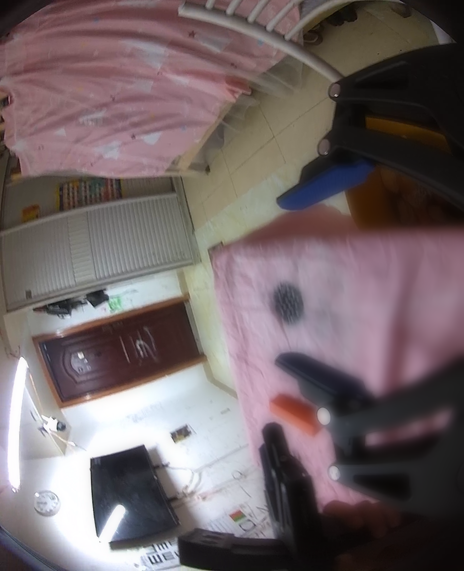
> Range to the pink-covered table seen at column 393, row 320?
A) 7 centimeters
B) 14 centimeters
B
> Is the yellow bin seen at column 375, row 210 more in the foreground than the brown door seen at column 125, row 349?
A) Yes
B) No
A
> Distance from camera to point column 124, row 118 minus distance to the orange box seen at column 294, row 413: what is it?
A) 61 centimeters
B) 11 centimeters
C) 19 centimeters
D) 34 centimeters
A
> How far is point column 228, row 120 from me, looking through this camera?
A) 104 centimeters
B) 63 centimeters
A
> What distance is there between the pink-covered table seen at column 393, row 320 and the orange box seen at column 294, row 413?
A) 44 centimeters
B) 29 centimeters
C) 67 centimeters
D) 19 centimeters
D
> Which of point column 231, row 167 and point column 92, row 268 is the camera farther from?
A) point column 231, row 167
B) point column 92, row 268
B
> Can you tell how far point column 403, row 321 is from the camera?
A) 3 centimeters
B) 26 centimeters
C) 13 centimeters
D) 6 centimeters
C
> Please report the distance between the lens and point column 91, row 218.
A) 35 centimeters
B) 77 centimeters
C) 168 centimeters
C
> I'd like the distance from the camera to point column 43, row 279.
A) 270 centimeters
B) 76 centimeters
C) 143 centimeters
C
